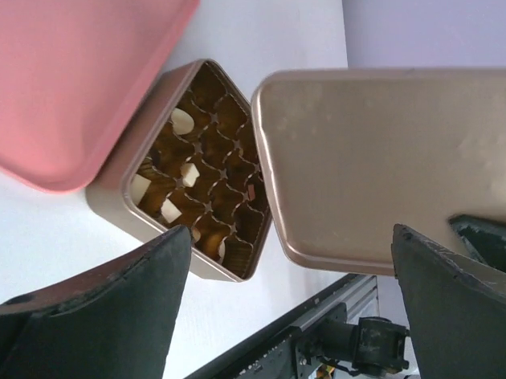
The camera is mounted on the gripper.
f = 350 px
From the camera's view, to which side is the gripper displaced from the lid near (409, 156), right or left?
=> left
With columns numbered from the left edge, is the column shift that would bring the pink tray near (56, 76) to the centre positive or negative?
=> positive
